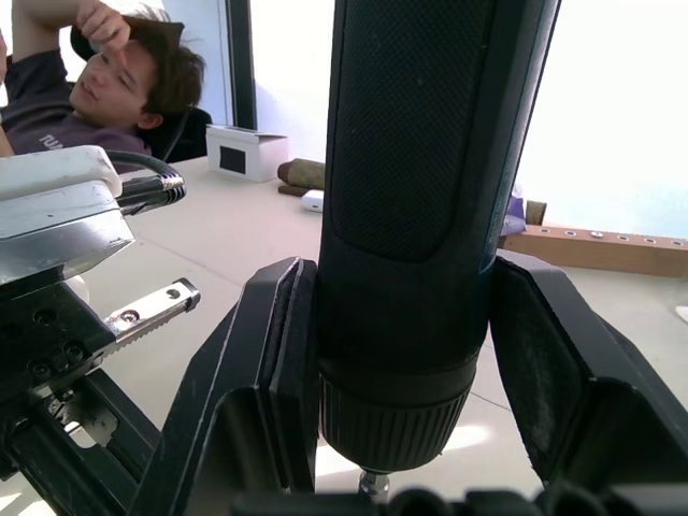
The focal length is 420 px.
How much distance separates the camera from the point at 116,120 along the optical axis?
945mm

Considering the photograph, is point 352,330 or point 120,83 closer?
point 352,330

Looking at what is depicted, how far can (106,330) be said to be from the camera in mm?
132

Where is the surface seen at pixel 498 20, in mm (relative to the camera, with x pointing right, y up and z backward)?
(22, 34, -60)

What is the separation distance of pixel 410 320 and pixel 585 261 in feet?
1.506

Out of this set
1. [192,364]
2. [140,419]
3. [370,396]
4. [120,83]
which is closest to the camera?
[192,364]

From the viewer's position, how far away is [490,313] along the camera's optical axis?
3.53 inches

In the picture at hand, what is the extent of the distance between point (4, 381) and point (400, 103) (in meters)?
0.129

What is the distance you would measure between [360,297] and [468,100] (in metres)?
0.039

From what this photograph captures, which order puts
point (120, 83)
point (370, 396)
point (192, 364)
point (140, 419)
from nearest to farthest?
point (192, 364), point (370, 396), point (140, 419), point (120, 83)

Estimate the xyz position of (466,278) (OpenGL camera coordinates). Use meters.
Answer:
(0.022, -0.004, -0.078)

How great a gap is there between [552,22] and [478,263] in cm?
4.1

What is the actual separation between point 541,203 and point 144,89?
0.873 m

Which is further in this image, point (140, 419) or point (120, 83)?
point (120, 83)

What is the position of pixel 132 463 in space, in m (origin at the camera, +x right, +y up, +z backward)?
(-0.066, -0.065, -0.129)

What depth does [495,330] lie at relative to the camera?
0.289 ft

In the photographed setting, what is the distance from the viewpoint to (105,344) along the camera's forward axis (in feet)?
0.424

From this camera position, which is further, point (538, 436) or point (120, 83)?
point (120, 83)

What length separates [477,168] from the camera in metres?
0.069

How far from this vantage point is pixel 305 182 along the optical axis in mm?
658

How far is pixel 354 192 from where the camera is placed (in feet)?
0.247

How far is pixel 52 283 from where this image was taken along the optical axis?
0.417 feet

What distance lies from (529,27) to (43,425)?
0.513ft
